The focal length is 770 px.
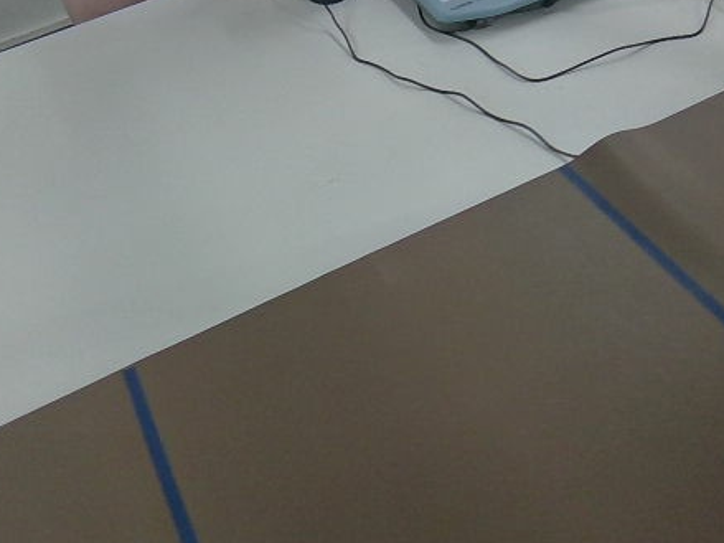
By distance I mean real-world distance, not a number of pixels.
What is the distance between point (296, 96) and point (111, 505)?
45.2 centimetres

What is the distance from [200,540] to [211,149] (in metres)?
0.425

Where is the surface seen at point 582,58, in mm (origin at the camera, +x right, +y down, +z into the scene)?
(219, -211, 747)

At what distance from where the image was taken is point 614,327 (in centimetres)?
49.7

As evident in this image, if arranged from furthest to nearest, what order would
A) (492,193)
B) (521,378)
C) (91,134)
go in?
1. (91,134)
2. (492,193)
3. (521,378)

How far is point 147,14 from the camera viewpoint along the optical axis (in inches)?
37.10

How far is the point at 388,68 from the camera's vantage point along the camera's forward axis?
823 millimetres

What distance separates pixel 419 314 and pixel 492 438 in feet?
0.333

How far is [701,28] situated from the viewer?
0.707m

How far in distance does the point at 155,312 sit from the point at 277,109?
259mm

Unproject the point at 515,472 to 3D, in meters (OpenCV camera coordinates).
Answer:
(0.093, 0.122, 0.472)

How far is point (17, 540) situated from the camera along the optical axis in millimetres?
544

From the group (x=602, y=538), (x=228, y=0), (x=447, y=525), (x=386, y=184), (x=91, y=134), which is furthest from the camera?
(x=228, y=0)

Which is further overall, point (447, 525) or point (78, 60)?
point (78, 60)

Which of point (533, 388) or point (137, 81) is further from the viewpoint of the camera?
point (137, 81)

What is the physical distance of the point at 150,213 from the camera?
2.528 feet

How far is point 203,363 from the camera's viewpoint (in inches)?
22.54

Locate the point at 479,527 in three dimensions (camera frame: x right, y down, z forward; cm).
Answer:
(7.0, 15.1, 46.3)

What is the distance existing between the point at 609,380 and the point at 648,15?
1.458 feet

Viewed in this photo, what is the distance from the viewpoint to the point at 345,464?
505mm

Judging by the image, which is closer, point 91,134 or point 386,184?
point 386,184

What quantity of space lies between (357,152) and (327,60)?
0.487 ft

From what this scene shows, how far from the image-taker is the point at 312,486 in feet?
1.652
